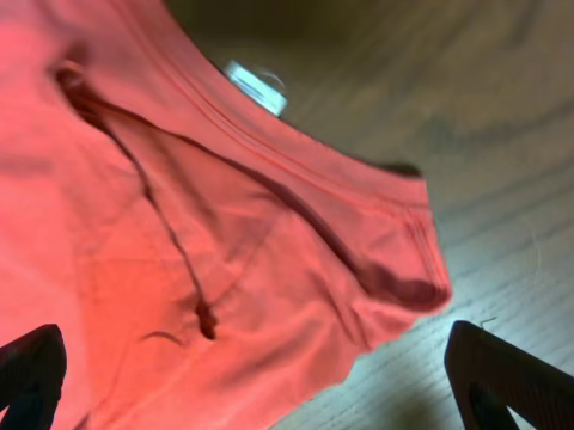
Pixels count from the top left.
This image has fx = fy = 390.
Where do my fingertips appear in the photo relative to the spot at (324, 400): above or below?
above

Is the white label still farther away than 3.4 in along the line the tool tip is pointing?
yes

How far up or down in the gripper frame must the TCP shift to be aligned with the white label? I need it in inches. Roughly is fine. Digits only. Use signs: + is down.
-2

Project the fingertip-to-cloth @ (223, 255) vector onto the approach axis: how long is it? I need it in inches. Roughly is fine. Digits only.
5

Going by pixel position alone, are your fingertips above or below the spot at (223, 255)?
below

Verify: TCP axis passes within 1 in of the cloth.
no

